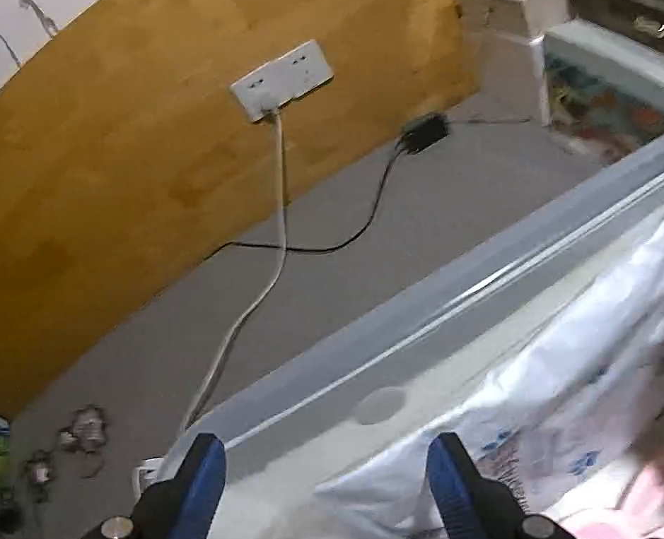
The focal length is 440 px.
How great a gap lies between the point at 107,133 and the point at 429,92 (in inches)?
24.18

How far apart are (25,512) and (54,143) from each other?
760 millimetres

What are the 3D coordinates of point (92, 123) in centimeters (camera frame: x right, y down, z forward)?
(-39.1, -25.7, 61.6)

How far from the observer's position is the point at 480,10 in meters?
0.656

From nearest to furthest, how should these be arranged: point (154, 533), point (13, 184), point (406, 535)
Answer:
point (154, 533)
point (406, 535)
point (13, 184)

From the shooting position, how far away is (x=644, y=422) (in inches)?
8.18

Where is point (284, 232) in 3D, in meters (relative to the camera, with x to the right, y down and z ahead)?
(-0.088, -0.071, 0.811)

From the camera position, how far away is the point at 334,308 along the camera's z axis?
25.78 inches

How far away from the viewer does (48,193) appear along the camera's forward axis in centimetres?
64.4

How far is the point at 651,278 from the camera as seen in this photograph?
0.402 ft

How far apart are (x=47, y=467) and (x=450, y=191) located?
960 millimetres

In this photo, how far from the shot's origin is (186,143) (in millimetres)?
712

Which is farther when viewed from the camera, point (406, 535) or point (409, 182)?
point (409, 182)

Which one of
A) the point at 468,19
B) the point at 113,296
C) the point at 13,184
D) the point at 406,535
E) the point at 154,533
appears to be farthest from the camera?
the point at 113,296

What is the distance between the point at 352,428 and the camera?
4.84 inches

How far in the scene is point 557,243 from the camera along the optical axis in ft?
0.405

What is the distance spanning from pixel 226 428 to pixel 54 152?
703 mm

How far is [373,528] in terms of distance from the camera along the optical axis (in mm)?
145

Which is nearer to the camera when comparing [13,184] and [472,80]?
[13,184]

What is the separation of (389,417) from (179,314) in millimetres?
746

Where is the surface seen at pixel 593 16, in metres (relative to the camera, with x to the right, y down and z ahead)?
(0.415, -0.427, 0.518)

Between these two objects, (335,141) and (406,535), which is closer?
(406,535)

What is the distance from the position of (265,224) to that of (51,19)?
22.25 inches
